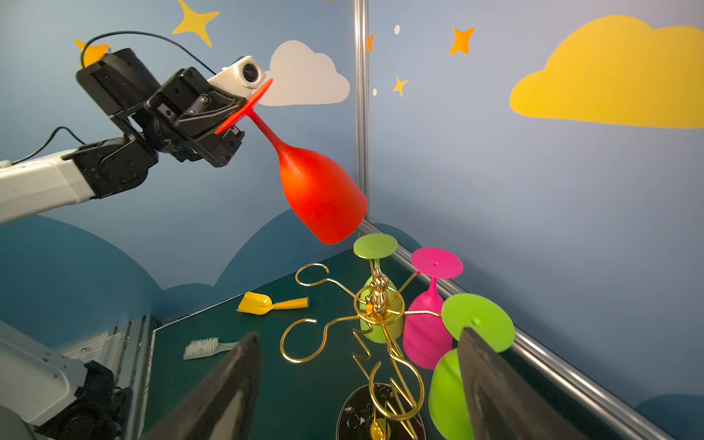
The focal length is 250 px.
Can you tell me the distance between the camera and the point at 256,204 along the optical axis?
0.786 metres

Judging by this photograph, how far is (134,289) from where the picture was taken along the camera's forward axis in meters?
0.677

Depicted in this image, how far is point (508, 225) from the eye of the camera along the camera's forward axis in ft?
1.739

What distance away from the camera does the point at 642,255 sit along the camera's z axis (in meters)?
0.373

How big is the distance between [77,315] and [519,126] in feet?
3.624

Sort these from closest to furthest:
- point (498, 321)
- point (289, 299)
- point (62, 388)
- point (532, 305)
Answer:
point (498, 321) → point (62, 388) → point (532, 305) → point (289, 299)

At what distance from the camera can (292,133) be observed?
77.5cm

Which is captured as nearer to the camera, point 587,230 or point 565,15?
point 565,15

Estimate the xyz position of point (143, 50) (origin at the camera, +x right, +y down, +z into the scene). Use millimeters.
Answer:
(-466, -313, 546)

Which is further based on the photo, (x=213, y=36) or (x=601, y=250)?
(x=213, y=36)

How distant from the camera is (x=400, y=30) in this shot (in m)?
0.654

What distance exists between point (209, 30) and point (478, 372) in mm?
780

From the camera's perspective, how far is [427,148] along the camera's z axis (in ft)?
2.188

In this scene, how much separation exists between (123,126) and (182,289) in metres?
0.607

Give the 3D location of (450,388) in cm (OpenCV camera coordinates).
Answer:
(12.0, 22.0, 31.1)

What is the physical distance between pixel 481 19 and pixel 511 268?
1.591ft

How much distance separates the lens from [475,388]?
3.28 inches

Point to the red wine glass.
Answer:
(319, 194)
